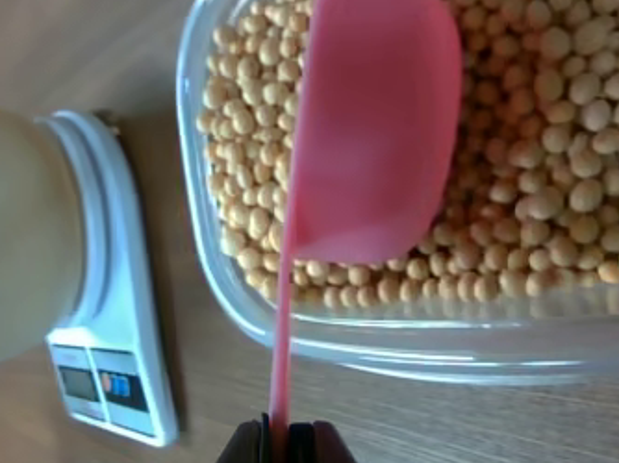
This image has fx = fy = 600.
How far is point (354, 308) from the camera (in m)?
0.16
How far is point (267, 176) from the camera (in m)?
0.17
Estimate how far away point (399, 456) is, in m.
0.24
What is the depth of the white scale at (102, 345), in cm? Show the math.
True size ≈ 21.3 cm
Edges: (65, 112), (120, 433)
Size in the image = √((120 - 65)² + (433 - 112)²) = 326 px
Depth = focal length · true size / size in the image = 600 · 21.3 / 326 = 39.2 cm
